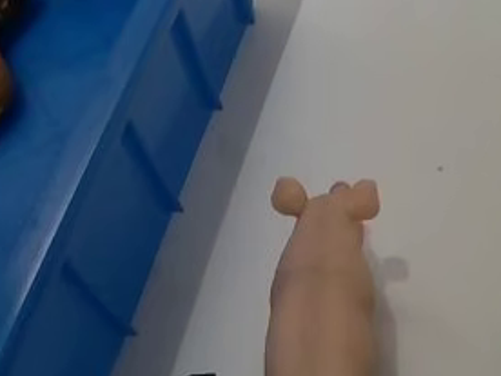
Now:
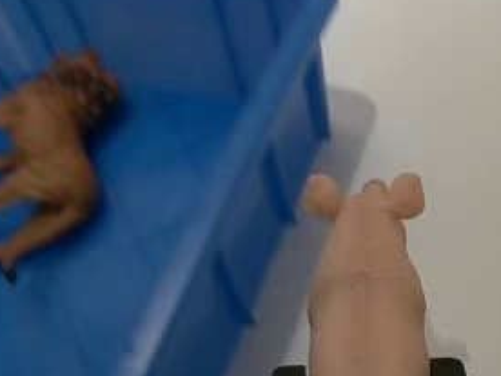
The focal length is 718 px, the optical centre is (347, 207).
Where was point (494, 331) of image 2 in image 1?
[423, 203]
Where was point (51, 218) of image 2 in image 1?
out of view
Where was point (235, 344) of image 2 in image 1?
[161, 230]
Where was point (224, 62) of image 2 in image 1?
out of view
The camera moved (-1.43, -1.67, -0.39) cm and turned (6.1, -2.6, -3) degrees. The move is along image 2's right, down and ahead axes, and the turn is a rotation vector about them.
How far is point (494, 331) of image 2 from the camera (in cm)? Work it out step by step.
Match in image 1: (423, 203)
Lens distortion: small
With the camera's turn undone = (423, 203) rotated by (-6.1, 2.6, 3) degrees = (455, 285)
Disparity in y = 285 - 331 = -46 px
Pixels from centre = 285 - 207 = 78 px
Depth = (focal length * move down - pixels from centre * move ahead) / disparity = (718 * (-1.67) - 78 * (-0.39)) / (-46) = (-1199.06 - (-30.42)) / (-46) = -1168.64 / (-46) = 25.4 cm
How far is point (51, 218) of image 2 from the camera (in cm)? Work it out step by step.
Match in image 1: out of view, so can't triangulate
Depth ~ 27.7 cm
